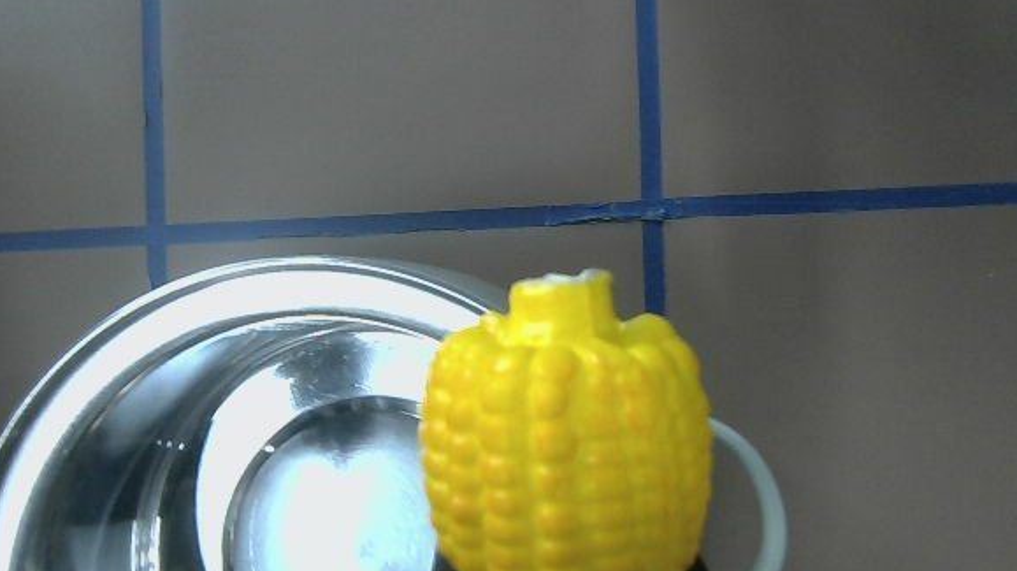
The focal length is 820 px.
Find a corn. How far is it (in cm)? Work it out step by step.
Position in the image: (564, 434)
Endpoints: (427, 493), (708, 493)
Size in pixels = 708 − 427 = 281 px
Real size ≈ 4.6 cm
Distance = focal length × real size ÷ size in pixels = 820 × 4.6 ÷ 281 = 13.4 cm
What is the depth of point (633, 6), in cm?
38.5
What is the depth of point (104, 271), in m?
0.404
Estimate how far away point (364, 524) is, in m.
0.361
